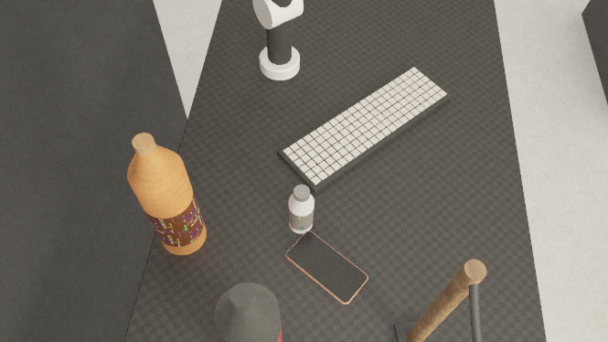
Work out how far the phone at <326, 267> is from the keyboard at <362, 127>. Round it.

About 14 inches

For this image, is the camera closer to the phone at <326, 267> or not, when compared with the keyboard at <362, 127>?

Yep

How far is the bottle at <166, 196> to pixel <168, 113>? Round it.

About 45 inches

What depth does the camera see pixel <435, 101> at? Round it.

About 45 inches

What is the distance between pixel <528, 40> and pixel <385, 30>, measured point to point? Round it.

About 59 inches

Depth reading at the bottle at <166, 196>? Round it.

About 30 inches

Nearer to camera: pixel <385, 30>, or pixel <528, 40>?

Pixel <385, 30>

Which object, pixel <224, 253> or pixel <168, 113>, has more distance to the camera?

Pixel <168, 113>

